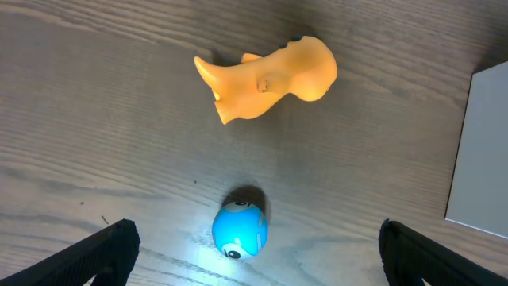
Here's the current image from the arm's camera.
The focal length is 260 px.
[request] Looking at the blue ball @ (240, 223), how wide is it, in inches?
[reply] 2.2in
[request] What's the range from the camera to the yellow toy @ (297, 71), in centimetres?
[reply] 25.9cm
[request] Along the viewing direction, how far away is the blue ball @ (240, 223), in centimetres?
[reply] 25.2cm
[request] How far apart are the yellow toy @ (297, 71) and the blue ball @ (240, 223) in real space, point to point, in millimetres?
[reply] 161mm
